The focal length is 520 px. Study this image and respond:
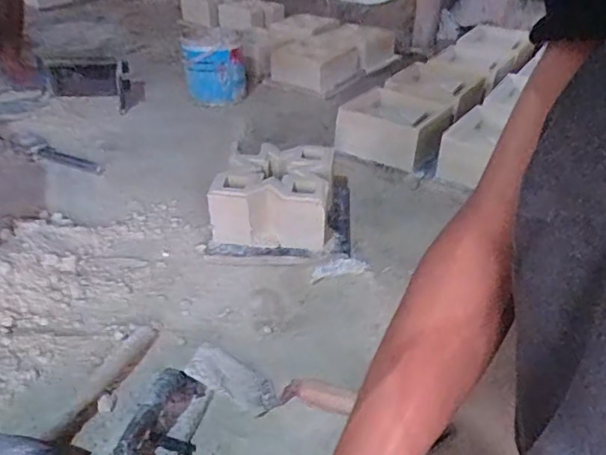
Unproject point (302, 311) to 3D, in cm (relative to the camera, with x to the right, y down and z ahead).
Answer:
(-0.1, 13.1, 81.2)

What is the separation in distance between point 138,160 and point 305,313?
572 millimetres

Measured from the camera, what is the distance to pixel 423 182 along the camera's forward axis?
3.683 ft

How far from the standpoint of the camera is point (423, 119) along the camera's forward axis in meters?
1.250

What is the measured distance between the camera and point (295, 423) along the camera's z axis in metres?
0.648

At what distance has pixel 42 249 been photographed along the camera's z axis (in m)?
0.854

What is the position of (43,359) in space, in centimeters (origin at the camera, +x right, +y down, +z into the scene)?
(-34.8, 17.7, 69.7)

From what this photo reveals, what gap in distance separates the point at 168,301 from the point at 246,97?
980 millimetres

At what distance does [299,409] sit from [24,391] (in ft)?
1.148

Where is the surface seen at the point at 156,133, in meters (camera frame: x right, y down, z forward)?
(-0.366, -0.235, 1.302)

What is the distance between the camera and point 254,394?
0.669m

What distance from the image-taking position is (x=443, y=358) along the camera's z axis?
34.6cm

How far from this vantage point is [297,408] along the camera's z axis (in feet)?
2.168

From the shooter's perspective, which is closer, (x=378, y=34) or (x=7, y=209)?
(x=7, y=209)

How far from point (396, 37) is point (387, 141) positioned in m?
1.055

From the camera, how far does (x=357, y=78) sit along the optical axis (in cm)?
172.9

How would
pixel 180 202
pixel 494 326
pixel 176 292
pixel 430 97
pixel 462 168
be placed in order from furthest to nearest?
pixel 430 97 → pixel 462 168 → pixel 180 202 → pixel 176 292 → pixel 494 326

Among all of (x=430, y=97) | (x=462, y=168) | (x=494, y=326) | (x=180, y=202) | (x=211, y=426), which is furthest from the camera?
(x=430, y=97)

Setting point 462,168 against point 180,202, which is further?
point 462,168

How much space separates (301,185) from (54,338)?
1.470ft

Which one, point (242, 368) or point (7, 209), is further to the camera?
point (7, 209)

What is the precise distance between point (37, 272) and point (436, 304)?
690 millimetres

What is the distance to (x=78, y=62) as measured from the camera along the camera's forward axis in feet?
4.467
